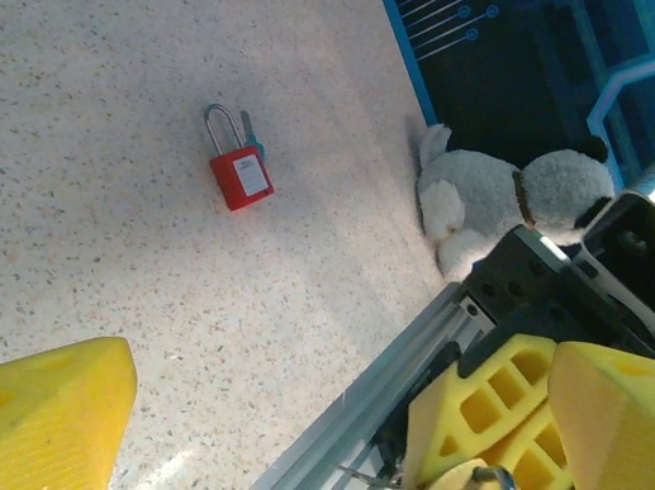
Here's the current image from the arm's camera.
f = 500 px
Would the red padlock located at <240, 175> be too far for the gripper if its fingertips can move just 20 cm?
=> yes
Assess: does a 70 cm forward motion of the gripper leave the fingertips short of the key located at <252, 139>?
=> no
Does a move to the right take the gripper away from the key located at <252, 139>?
=> yes
